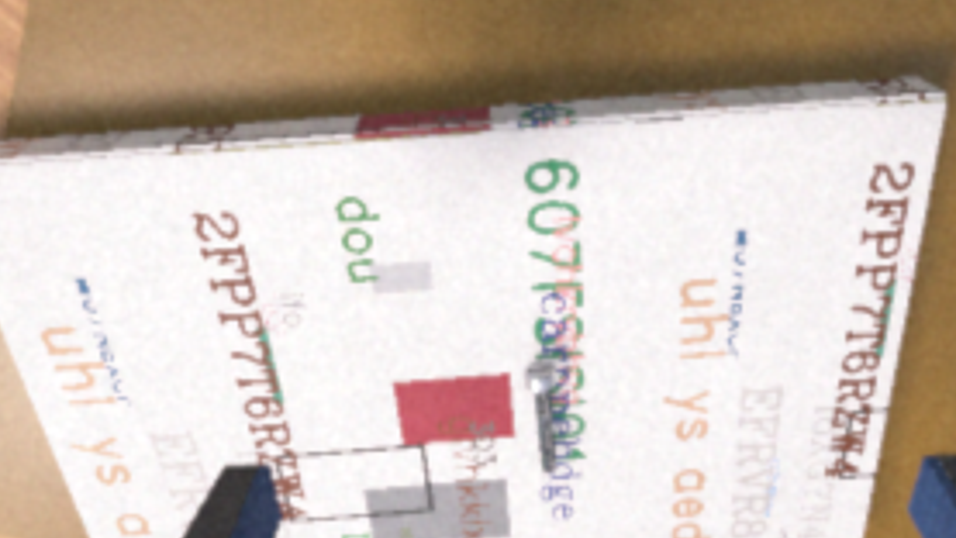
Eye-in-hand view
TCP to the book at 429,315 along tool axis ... 58 millimetres.
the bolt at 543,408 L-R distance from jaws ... Left: 7 millimetres.
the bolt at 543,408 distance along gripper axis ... 53 millimetres.
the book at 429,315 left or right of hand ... Left.
